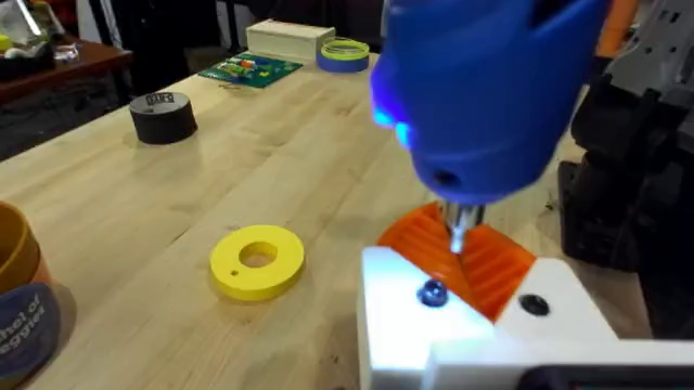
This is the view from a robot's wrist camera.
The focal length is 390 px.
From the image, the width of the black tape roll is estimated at 83 millimetres.
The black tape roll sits 594 millimetres from the camera.
